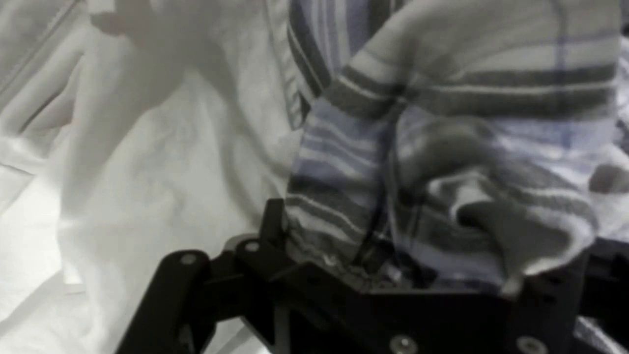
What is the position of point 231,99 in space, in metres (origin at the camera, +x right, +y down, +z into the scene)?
(-0.042, -0.039, 0.178)

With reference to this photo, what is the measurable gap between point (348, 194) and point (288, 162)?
0.052m

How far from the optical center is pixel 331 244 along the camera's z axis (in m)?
0.140

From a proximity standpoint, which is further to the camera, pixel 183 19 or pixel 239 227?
pixel 239 227

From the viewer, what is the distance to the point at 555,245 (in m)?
0.101

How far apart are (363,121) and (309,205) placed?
0.127 feet

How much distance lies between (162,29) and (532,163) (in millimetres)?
158

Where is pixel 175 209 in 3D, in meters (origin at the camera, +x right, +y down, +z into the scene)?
(-0.072, 0.016, 0.184)

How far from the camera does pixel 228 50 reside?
17.1 centimetres

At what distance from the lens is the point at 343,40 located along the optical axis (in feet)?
0.494

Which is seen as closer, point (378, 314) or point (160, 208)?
point (378, 314)

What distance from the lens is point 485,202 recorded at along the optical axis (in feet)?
0.365

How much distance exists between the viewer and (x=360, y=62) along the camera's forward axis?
13.1 centimetres

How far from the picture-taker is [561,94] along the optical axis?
108mm

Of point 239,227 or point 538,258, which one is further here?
point 239,227

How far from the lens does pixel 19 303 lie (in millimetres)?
216

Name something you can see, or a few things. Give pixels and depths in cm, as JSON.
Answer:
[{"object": "checked cloth", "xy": [354, 162], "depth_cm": 13.7}]

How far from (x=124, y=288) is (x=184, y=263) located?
0.317 feet
